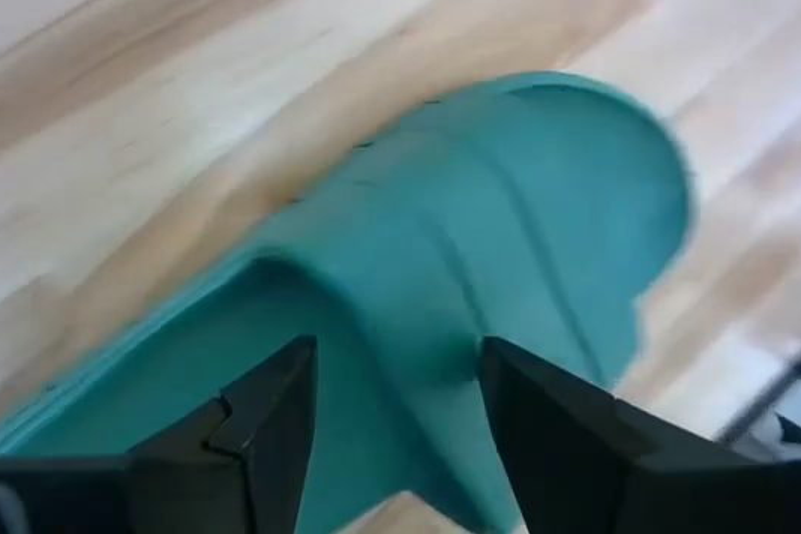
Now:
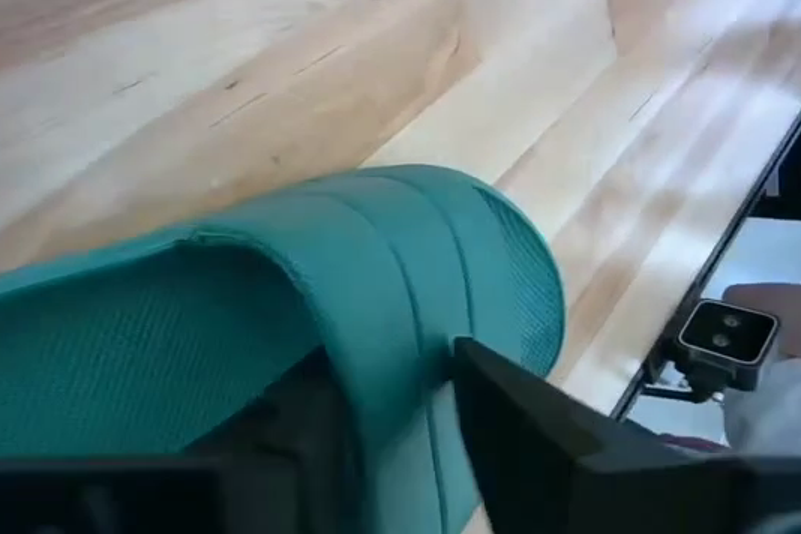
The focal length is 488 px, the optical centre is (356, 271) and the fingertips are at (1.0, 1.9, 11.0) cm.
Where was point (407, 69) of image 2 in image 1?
[575, 9]
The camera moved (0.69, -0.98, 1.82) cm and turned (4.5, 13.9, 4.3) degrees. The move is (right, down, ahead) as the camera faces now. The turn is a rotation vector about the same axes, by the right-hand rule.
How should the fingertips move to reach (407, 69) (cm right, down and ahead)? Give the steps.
Same point in image 1: (575, 9)
Lens distortion: small, but the point shifts too little to triangulate reliably
Depth ≈ 16.7 cm
Right of the camera = (x − centre x) × depth / focal length = (407 − 356) × 16.7 / 488 = 1.7 cm
Down from the camera = (y − centre y) × depth / focal length = (69 − 271) × 16.7 / 488 = -6.9 cm
Offset = (right, down, depth) − fingertips = (1.7, -6.9, 16.7) − (1.0, 1.9, 11.0) = (0.7, -8.8, 5.7) cm
Between the fingers? no
